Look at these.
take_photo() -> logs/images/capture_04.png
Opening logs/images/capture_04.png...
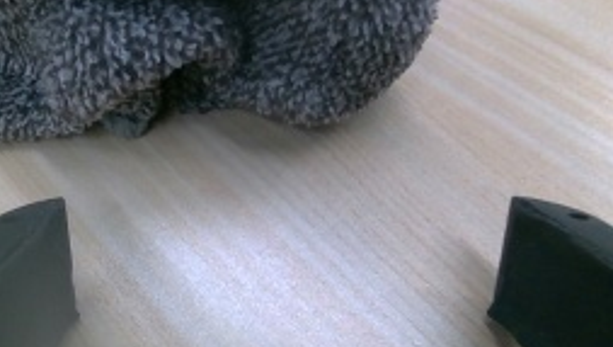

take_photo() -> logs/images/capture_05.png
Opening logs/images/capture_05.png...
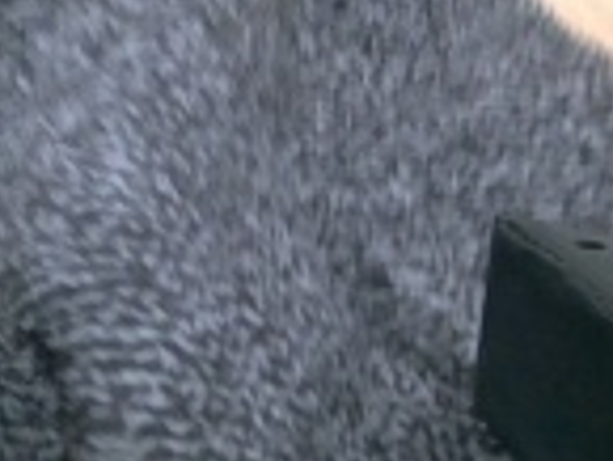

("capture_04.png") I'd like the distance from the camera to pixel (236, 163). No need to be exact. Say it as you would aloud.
Thirteen centimetres

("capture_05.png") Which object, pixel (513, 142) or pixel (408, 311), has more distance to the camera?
Pixel (513, 142)

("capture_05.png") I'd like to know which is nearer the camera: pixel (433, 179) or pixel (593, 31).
Pixel (433, 179)

